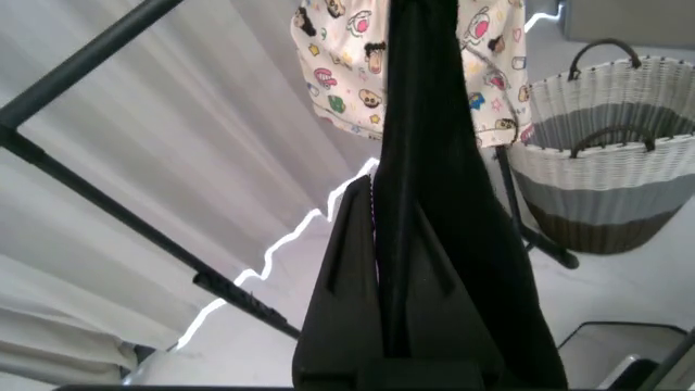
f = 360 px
- Report the depth value at the surface at (176, 47).
- 114.0 cm
- What's the camera's distance to the surface at (153, 80)?
- 115.4 cm
- Of the surface at (611, 183) and the surface at (188, 368), which has the smaller depth?
- The surface at (611, 183)
- Less than 220 cm between the lens and the surface at (657, 291)?
- Yep
- I'd like the distance from the camera to the surface at (231, 55).
- 123.4 cm
- For the log: distance between the surface at (611, 183) and the surface at (153, 80)?
- 135.2 cm
- Say the depth of the surface at (133, 105).
- 115.7 cm
